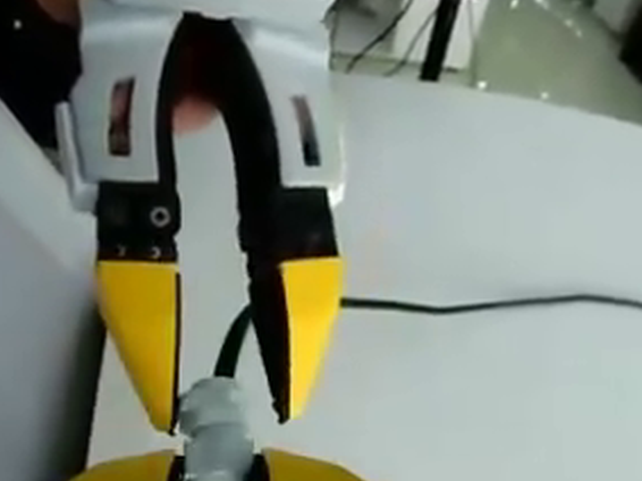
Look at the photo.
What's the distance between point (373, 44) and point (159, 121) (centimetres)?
227.2 centimetres.

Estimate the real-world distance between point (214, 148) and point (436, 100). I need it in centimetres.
29.0 centimetres.

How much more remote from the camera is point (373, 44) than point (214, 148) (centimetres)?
174.6 centimetres.

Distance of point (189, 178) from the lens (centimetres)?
41.6 centimetres.

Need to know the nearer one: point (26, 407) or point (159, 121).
Point (159, 121).

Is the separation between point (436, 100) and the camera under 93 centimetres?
Yes.

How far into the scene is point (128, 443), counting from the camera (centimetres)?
26.6 centimetres.

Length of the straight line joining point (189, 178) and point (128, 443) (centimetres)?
24.0 centimetres.

